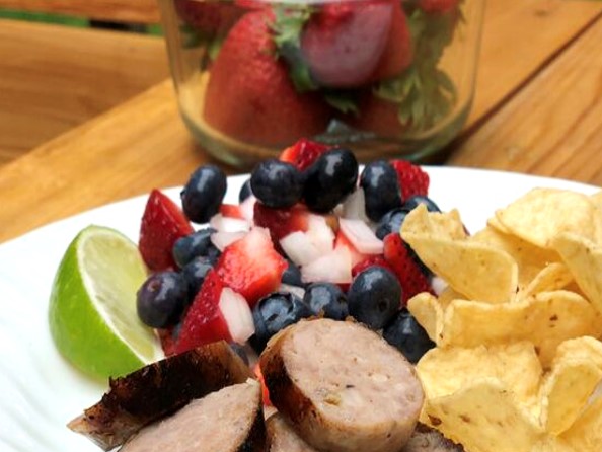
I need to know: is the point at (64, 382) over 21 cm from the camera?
yes
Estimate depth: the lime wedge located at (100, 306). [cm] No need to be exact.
34 cm or so.
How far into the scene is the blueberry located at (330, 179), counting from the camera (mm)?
361 mm, roughly.
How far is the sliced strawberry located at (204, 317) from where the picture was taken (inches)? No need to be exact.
The depth is 13 in.
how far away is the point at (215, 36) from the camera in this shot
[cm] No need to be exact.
Its depth is about 44 cm.
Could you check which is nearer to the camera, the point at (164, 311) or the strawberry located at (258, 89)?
The closer one is the point at (164, 311).
